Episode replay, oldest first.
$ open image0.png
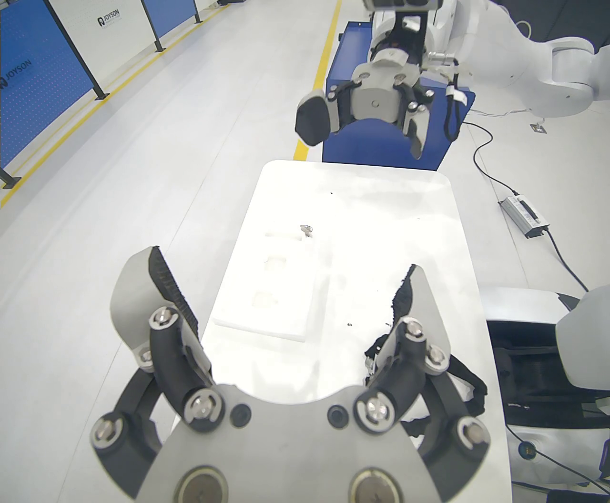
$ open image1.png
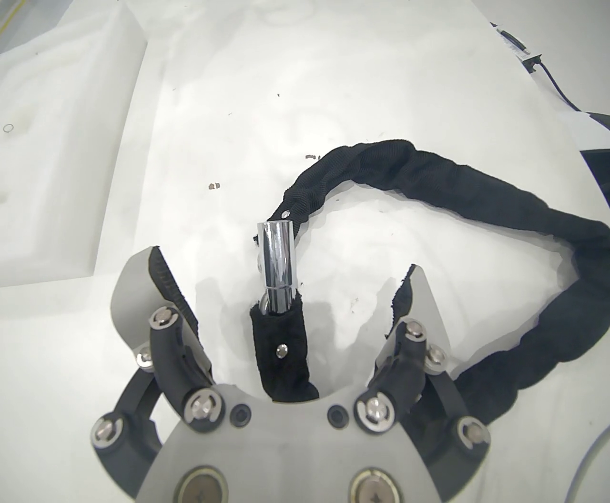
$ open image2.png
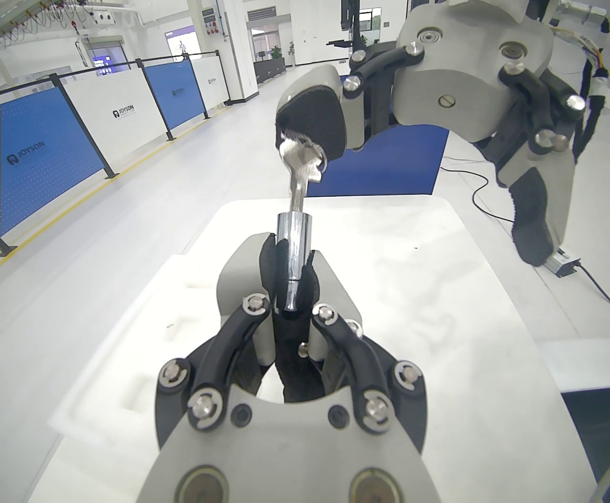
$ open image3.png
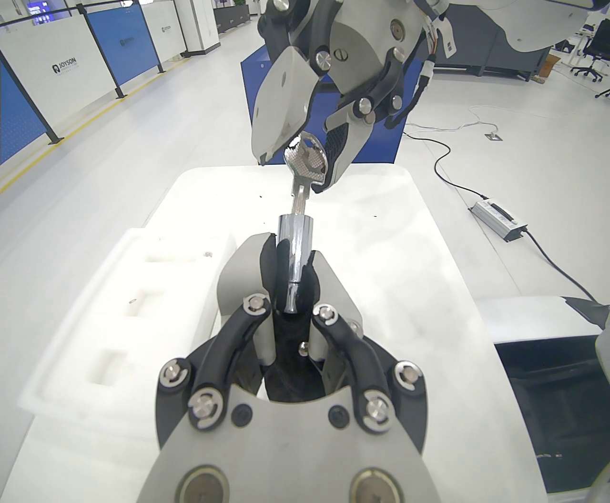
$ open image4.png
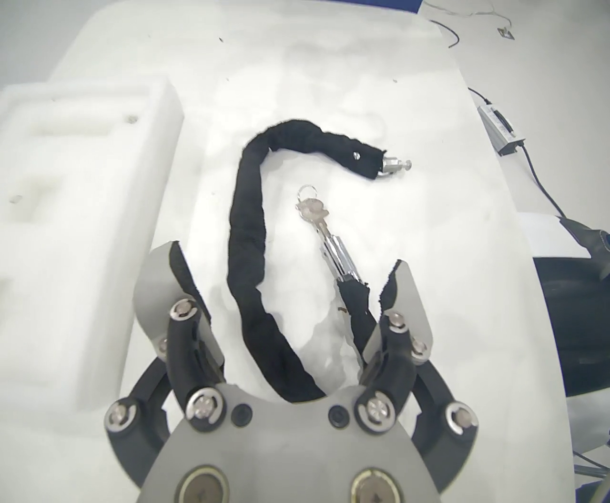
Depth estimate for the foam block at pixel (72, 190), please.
Approximately 0.19 meters.
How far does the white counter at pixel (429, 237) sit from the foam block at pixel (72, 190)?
That's roughly 0.34 meters.
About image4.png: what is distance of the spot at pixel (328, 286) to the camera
Approximately 0.21 meters.
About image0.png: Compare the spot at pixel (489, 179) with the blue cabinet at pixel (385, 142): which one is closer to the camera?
It's the blue cabinet at pixel (385, 142).
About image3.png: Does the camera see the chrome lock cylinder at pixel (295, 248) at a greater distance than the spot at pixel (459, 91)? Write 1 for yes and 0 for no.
0
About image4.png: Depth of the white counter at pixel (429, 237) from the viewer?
Roughly 0.23 meters.
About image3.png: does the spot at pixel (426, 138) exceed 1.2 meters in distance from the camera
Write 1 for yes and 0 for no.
1
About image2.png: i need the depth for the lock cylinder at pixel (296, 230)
Its depth is about 0.12 meters.
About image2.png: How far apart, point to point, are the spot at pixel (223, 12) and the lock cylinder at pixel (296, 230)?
My estimate is 6.37 meters.
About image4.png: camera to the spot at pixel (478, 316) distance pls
Somewhere near 0.20 meters.
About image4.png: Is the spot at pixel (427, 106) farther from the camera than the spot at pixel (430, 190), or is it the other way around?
The spot at pixel (427, 106) is the more distant one.
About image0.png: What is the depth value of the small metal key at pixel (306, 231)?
0.58 meters from the camera.
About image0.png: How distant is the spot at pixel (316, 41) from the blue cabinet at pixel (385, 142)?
Just about 3.41 meters.
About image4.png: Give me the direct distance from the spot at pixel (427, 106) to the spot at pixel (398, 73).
It comes to 0.07 meters.
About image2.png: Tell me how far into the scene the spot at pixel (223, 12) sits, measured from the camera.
Maybe 4.13 meters.
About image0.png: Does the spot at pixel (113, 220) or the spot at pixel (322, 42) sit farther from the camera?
The spot at pixel (322, 42) is the farther one.
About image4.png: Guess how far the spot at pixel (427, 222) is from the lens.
Somewhere near 0.23 meters.
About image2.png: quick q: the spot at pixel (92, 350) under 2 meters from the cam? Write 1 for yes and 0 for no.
1
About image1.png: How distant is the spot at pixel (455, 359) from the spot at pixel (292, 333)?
They're about 0.09 meters apart.
